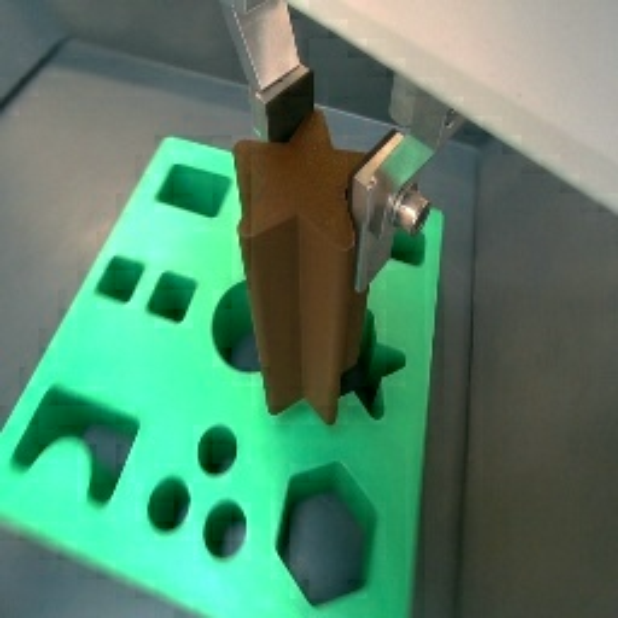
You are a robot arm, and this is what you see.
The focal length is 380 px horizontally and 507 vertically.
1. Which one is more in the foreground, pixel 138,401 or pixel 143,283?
pixel 138,401
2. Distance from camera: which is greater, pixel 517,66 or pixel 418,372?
pixel 418,372
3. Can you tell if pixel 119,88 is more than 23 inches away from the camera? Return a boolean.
false
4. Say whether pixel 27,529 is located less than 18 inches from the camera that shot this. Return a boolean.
true
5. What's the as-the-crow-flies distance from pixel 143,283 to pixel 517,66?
around 9.4 inches
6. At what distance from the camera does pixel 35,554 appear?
around 8.9 inches
